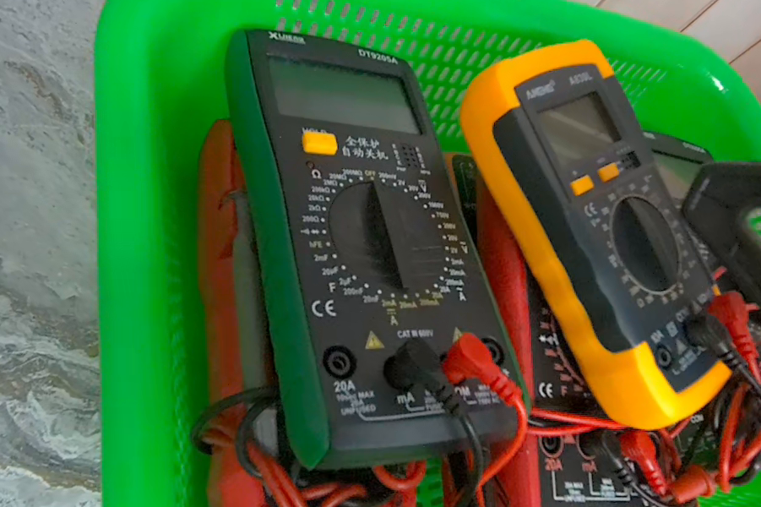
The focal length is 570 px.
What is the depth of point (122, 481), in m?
0.14
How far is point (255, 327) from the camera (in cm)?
20.3
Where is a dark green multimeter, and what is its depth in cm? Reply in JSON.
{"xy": [373, 271], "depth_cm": 18.8}
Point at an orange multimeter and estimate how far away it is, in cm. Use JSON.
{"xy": [565, 159], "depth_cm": 21.0}
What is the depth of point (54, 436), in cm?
21.9
